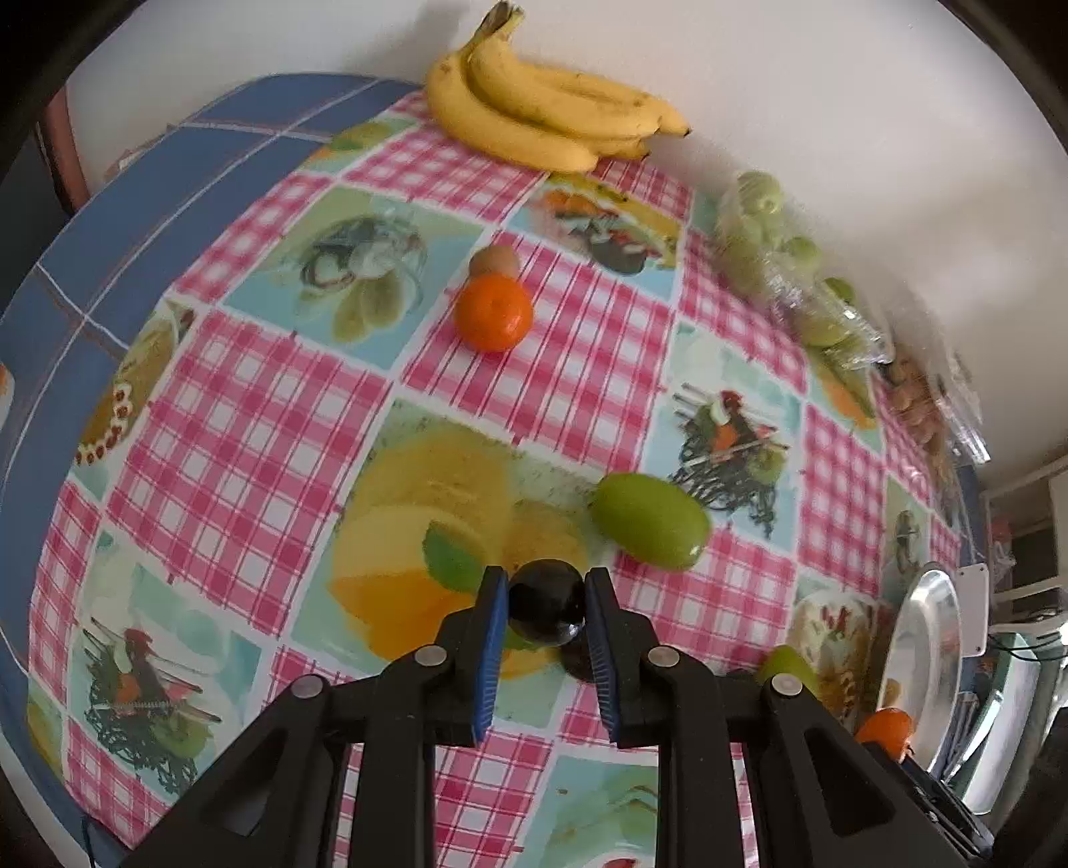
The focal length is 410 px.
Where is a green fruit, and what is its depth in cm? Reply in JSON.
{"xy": [647, 513], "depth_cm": 16.0}
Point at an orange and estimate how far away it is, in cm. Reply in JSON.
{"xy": [494, 312], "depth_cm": 16.9}
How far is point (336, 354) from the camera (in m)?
0.17
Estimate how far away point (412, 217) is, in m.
0.20
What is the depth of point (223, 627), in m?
0.12
